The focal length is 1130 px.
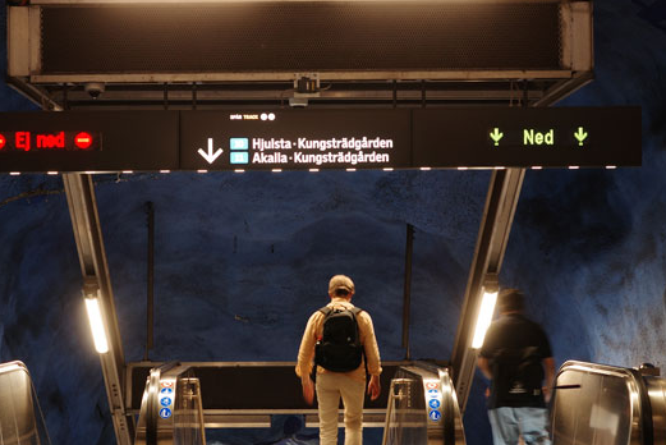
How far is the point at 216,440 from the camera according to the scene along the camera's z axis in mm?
21918

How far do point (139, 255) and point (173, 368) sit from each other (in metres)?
9.70

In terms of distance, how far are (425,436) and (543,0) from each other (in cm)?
308

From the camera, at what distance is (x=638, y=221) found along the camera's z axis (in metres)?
11.6

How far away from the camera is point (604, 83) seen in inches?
457

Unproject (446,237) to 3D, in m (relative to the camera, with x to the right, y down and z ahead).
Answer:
(1.63, 0.21, 16.37)

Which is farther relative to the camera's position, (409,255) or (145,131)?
(409,255)

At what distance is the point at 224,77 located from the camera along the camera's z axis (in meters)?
7.68

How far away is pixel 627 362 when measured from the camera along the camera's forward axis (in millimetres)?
11835

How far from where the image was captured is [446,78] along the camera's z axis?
779 cm

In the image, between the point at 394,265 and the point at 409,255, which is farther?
the point at 394,265

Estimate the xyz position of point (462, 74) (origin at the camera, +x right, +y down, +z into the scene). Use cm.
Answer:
(88, -101, 771)

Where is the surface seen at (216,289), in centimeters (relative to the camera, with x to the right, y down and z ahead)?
(-197, 113, 1902)

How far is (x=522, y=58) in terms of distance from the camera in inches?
307

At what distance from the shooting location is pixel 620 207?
11974 mm

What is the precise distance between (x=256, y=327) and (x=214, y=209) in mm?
4052

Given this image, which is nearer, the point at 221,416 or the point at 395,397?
the point at 395,397

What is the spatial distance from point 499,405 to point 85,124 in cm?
344

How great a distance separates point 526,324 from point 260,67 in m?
2.59

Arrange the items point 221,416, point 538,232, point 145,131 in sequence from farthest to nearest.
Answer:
1. point 538,232
2. point 221,416
3. point 145,131

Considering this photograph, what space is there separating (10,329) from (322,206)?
15.9 ft

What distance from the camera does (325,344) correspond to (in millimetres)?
7973

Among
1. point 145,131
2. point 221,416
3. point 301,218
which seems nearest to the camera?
point 145,131
